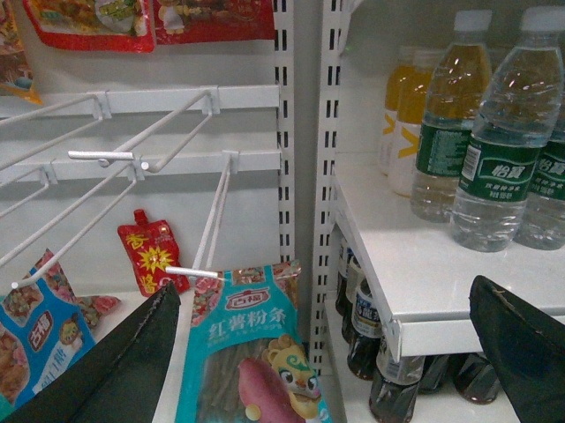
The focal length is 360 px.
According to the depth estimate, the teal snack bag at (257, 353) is 0.493 m from the camera.
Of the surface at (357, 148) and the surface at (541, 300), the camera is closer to the surface at (541, 300).
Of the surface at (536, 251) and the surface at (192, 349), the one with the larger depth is the surface at (192, 349).
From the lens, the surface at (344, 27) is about 0.494 m away.
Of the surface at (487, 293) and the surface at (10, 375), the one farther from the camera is the surface at (10, 375).
